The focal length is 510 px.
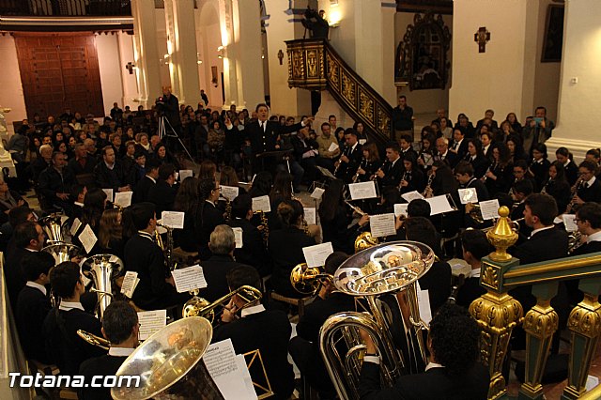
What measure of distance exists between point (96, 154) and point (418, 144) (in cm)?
771

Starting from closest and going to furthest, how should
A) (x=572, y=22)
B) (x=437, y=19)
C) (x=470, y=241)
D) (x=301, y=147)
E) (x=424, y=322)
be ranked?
(x=424, y=322) < (x=470, y=241) < (x=572, y=22) < (x=301, y=147) < (x=437, y=19)

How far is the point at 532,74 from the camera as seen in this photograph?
11.7 meters

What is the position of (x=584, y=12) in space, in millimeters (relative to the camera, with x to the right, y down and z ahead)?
(4776, -3150, 8656)

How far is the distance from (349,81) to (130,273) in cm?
1024

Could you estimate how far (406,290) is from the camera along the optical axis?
258 centimetres

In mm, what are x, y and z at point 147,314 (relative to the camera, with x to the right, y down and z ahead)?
(-1041, 778, 3512)

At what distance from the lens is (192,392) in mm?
2301

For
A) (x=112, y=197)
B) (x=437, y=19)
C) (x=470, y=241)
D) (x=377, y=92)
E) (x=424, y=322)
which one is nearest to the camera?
(x=424, y=322)

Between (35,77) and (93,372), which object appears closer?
(93,372)

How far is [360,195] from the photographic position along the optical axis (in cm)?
667

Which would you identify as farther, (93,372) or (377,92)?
(377,92)

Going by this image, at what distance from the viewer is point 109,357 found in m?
2.87

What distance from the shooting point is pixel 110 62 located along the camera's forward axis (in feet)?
86.0

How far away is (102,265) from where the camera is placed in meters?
4.62

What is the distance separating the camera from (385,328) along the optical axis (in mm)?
2518

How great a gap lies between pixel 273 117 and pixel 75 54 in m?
17.8

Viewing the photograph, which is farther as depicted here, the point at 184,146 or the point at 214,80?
the point at 214,80

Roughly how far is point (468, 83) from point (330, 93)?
142 inches

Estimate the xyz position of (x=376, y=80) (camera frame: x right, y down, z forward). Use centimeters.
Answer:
(205, -324, 1393)

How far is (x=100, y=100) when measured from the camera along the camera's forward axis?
26.2 metres

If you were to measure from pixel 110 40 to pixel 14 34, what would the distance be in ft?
14.4

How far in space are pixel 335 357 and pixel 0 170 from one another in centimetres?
887
